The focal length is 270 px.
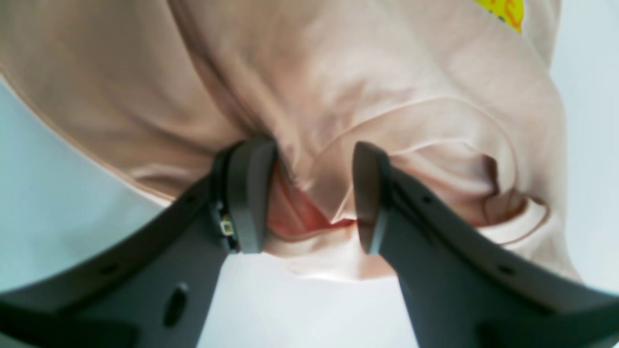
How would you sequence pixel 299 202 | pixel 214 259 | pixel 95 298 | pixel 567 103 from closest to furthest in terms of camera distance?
pixel 95 298 → pixel 214 259 → pixel 299 202 → pixel 567 103

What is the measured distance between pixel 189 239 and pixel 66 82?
85 mm

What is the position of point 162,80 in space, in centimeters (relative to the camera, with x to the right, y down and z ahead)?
(-6.1, -3.9, 10.9)

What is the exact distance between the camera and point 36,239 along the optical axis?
100 mm

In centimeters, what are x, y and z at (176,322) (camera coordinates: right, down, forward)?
(-3.5, 3.8, 6.8)

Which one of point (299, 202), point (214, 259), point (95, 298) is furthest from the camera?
point (299, 202)

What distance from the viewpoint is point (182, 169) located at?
11.1 centimetres

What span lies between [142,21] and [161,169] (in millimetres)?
60

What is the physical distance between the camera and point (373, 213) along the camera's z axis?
0.294ft

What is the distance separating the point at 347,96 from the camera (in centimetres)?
11.6

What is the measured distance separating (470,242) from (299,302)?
0.11 m

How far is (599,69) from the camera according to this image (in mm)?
261

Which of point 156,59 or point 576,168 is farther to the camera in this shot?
point 576,168

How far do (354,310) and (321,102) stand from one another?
129mm

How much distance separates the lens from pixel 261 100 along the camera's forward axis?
0.361ft

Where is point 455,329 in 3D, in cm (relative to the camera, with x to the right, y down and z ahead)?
(3.4, 3.6, 6.1)

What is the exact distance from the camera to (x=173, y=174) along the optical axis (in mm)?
114

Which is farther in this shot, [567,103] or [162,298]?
[567,103]

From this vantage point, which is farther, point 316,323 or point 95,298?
point 316,323

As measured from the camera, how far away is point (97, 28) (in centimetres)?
10.2

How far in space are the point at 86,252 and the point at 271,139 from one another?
0.09 metres

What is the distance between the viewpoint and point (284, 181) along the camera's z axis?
12.0cm

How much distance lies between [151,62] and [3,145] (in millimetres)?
60
